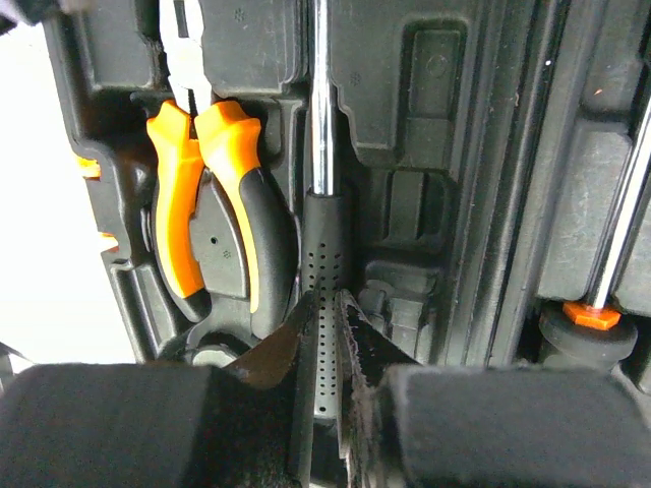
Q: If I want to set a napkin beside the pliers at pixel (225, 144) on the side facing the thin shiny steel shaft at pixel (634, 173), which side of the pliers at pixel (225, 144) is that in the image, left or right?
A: right
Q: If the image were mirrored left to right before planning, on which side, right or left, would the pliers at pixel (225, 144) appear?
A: right
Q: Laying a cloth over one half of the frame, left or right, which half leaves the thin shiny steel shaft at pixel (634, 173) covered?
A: right
